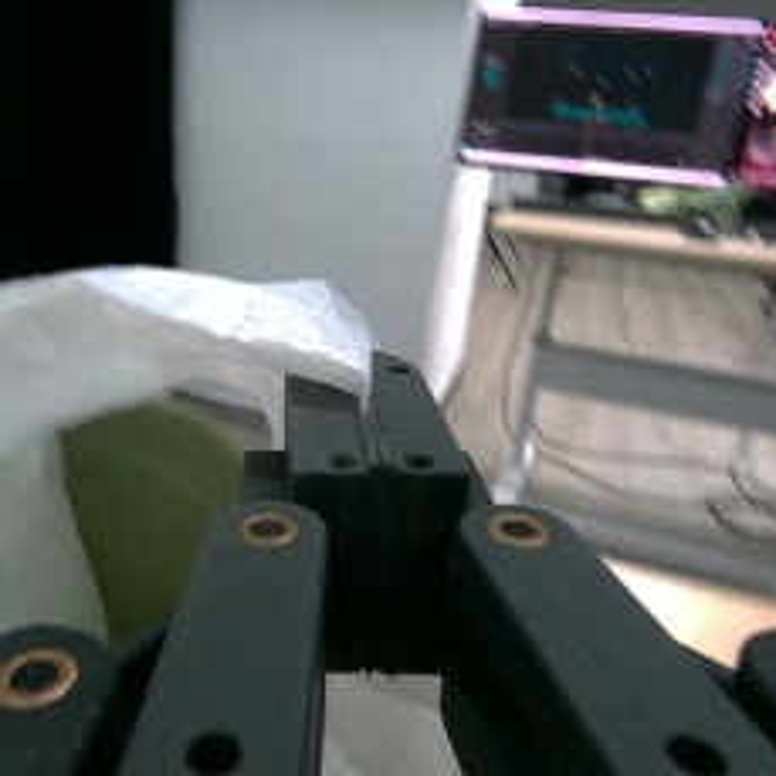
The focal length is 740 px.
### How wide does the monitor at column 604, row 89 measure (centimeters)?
34.9

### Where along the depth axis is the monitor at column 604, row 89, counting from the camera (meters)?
1.662

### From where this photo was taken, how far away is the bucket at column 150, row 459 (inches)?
12.2

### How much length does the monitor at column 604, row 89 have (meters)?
0.586

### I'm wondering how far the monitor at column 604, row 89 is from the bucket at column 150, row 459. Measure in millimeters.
1705

